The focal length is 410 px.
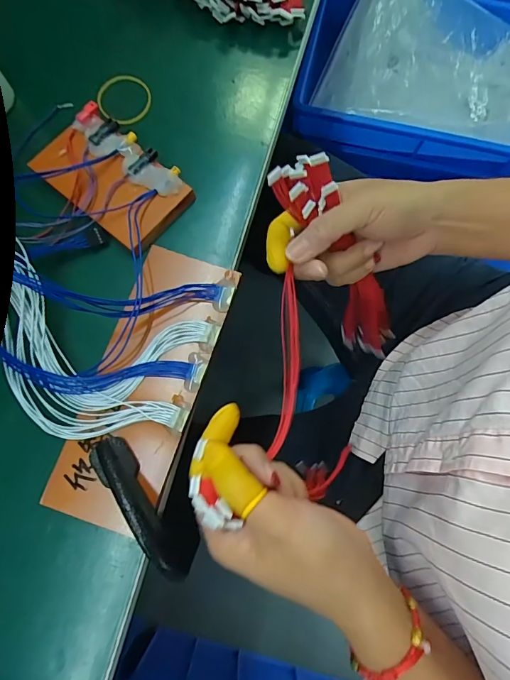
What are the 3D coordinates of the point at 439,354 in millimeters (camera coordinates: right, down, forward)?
(146, 12, 320)

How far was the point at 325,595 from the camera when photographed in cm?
22.2

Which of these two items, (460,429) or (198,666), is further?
(198,666)

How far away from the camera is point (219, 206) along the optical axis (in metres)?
0.335

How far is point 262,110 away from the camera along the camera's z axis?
360 mm

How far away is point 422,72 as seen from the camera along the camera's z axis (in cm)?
67.4

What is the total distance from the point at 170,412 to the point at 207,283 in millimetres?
98

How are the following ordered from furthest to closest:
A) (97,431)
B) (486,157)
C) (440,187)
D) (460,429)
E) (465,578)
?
(486,157), (440,187), (97,431), (460,429), (465,578)

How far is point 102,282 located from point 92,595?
226 mm

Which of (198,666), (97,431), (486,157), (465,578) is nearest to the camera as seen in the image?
(465,578)

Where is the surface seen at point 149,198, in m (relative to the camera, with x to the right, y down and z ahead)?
(-0.084, -0.113, 0.323)

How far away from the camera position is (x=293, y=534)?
22.4cm

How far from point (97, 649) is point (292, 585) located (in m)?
0.139

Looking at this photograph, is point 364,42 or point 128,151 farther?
point 364,42

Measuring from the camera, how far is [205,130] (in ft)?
1.159

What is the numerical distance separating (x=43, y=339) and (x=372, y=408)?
1.026ft

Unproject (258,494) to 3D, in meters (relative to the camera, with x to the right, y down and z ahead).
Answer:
(0.002, 0.090, 0.235)

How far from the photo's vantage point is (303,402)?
0.896 meters

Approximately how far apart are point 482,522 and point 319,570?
8.7cm

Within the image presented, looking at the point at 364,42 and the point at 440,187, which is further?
the point at 364,42

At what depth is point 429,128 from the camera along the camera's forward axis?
0.625 metres

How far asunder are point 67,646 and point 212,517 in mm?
136

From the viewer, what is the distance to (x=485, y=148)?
628 millimetres
